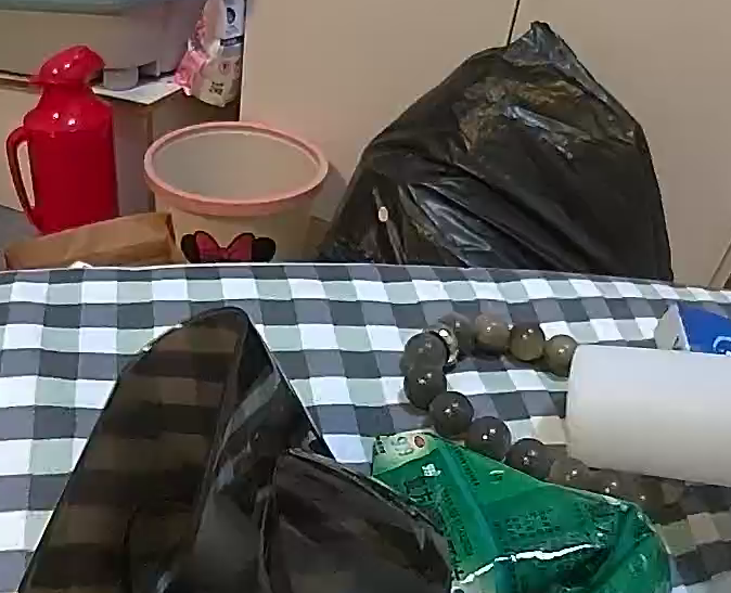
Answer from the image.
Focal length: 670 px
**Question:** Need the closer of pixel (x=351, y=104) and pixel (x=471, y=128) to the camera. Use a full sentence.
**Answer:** Of the two, pixel (x=351, y=104) and pixel (x=471, y=128), the one nearest the camera is pixel (x=471, y=128).

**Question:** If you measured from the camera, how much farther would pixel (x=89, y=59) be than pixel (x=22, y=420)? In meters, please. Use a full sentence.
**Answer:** Pixel (x=89, y=59) is more remote from the camera than pixel (x=22, y=420) by 0.625 m.

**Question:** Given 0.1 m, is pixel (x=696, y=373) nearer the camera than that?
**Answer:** No

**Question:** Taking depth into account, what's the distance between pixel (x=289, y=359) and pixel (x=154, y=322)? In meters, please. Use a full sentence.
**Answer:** The distance from pixel (x=289, y=359) to pixel (x=154, y=322) is 0.038 m.

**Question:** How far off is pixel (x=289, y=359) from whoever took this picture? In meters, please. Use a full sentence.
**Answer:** Pixel (x=289, y=359) lies at roughly 0.178 m from the camera.

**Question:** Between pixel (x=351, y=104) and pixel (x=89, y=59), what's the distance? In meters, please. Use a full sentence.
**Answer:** As the crow flies, pixel (x=351, y=104) to pixel (x=89, y=59) is 0.341 m.

